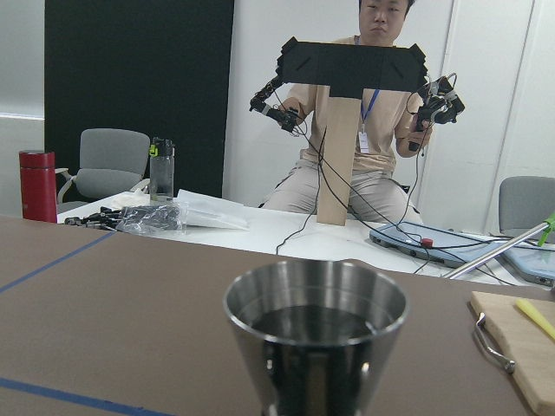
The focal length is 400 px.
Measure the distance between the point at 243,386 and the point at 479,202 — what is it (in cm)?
248.2

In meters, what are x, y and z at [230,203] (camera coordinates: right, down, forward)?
(-0.146, -0.022, 1.231)

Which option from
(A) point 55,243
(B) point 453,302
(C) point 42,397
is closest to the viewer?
(C) point 42,397

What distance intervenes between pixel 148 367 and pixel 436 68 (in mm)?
2421

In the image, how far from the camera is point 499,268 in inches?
40.75

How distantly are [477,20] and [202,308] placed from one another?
7.980 feet

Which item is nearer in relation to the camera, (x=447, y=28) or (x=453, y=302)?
(x=453, y=302)

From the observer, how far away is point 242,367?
406mm

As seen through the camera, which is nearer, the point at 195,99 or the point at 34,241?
the point at 34,241

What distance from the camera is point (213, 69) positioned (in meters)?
2.394

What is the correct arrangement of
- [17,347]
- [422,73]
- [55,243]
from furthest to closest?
[422,73], [55,243], [17,347]

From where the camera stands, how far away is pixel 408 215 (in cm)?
146.4

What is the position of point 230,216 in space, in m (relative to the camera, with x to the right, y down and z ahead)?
(-0.142, 0.018, 1.198)

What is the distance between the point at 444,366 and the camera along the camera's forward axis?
17.02 inches

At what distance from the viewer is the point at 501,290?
24.73 inches

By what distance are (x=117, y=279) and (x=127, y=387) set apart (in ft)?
0.766

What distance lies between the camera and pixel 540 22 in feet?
7.245

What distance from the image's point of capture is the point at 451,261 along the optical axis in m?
0.995

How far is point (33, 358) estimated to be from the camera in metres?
0.392

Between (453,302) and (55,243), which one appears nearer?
(453,302)

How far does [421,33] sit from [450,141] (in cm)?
65.1

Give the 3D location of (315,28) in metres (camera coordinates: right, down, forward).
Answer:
(0.221, -1.080, 2.389)

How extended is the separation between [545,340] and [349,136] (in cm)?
85.8
